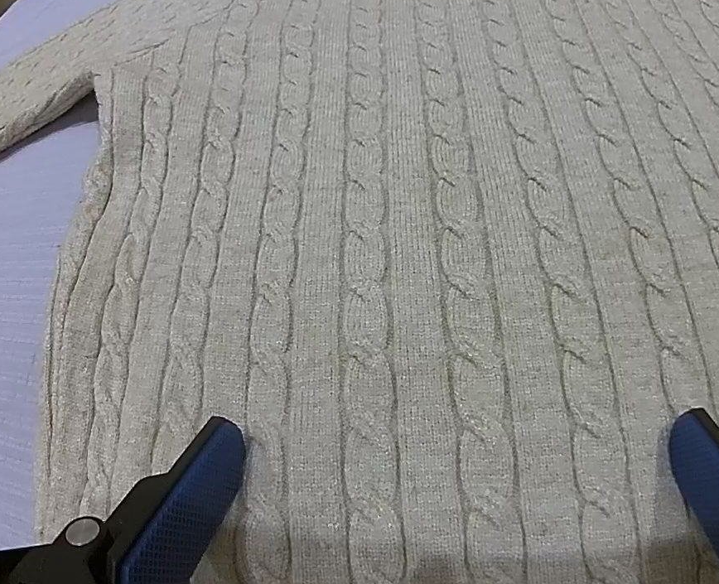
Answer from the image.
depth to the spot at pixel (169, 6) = 24 centimeters
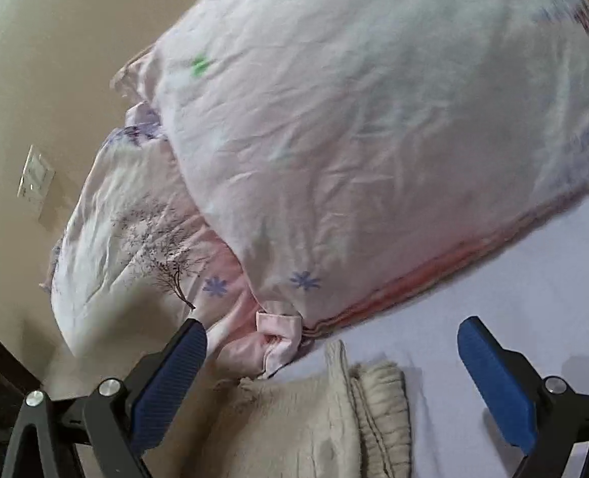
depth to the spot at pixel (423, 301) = 24 centimeters
